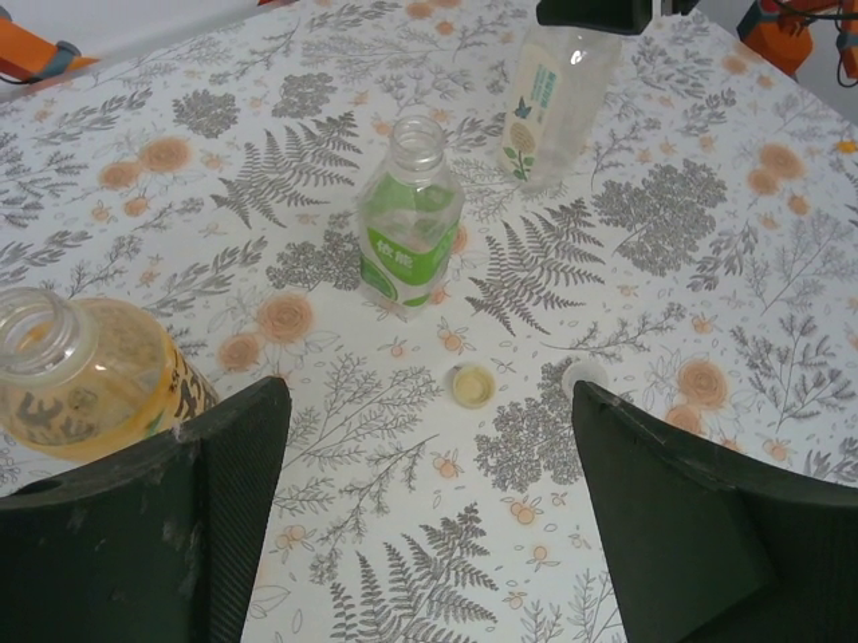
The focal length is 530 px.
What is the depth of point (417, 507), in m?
0.35
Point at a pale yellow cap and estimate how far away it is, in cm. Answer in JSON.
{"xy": [471, 386], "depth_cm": 38.7}
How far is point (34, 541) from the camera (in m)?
0.06
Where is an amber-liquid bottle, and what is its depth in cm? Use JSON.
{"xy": [81, 382], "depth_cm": 17.5}
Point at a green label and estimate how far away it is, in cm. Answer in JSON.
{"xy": [414, 260], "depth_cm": 33.0}
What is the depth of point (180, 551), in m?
0.09
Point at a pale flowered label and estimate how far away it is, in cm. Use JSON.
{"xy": [553, 94], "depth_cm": 38.1}
